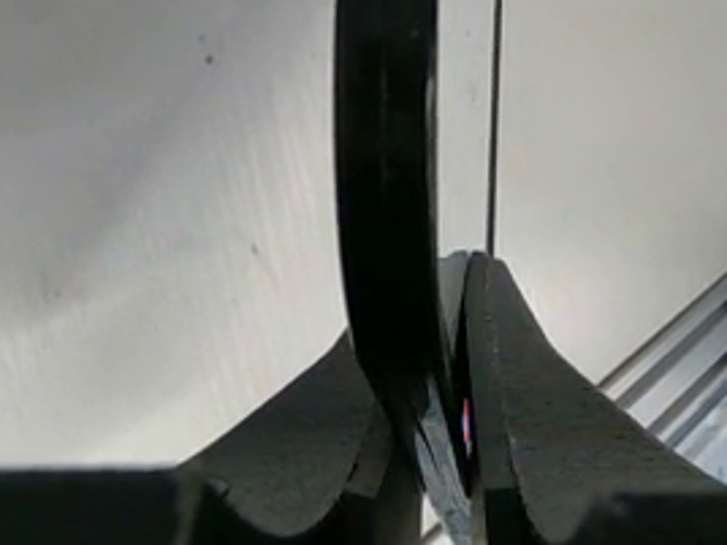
Seen from the camera, the surface at 362,532 lies at a depth of 6.5 centimeters.
Relative to the camera, the surface at 153,126 sits at a depth of 29.1 centimeters.
Seen from the camera, the surface at 93,264 lies at a depth of 28.9 centimeters.
For the surface at 112,372 versus the surface at 359,437, closer to the camera is the surface at 359,437.
From where the picture was taken, the surface at 109,101 is about 28.0 centimeters away.
Looking through the camera, the surface at 44,142 is about 27.1 centimeters away.
Between the surface at 359,437 and the surface at 362,532, the distance is 2.1 centimeters.
